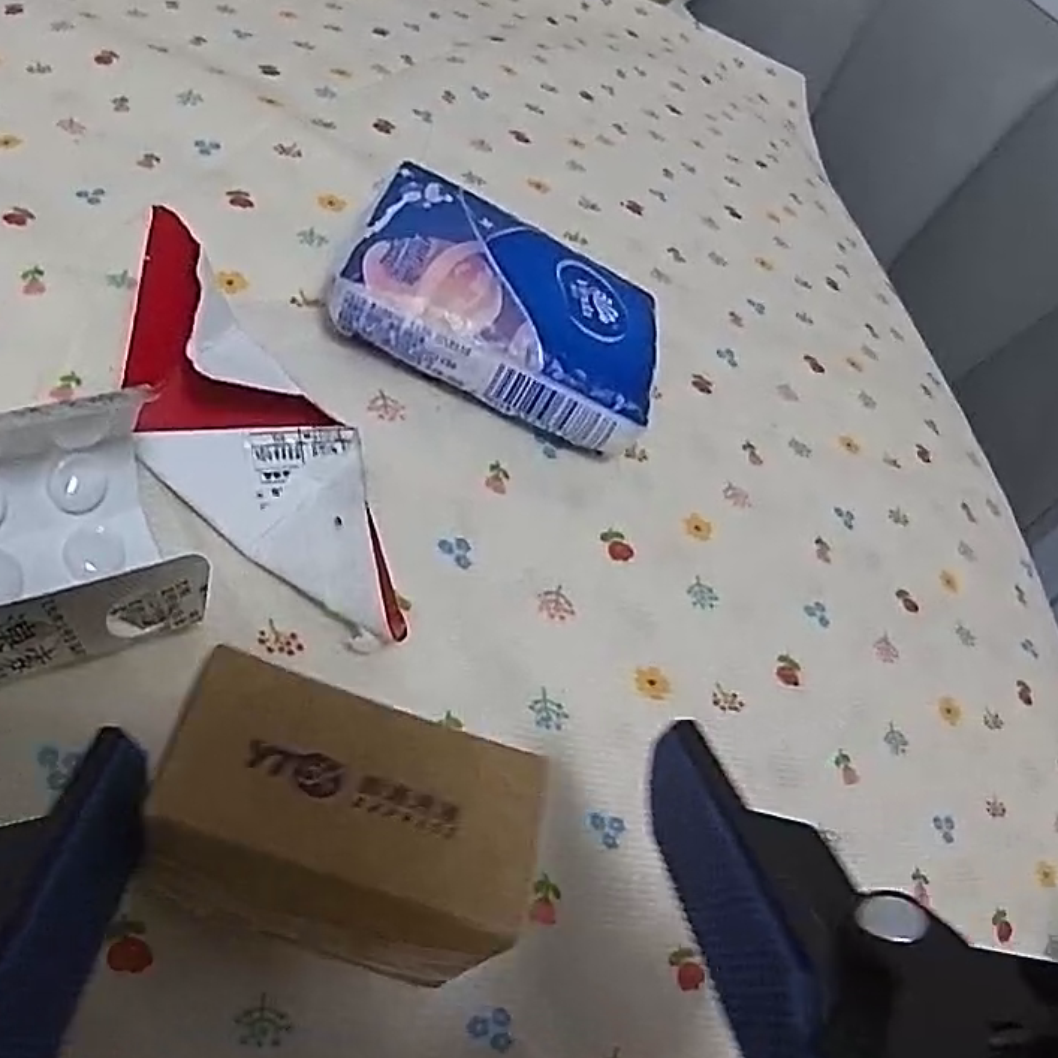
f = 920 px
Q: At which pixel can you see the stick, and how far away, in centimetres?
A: No stick in view.
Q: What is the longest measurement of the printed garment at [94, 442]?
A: Not in frame.
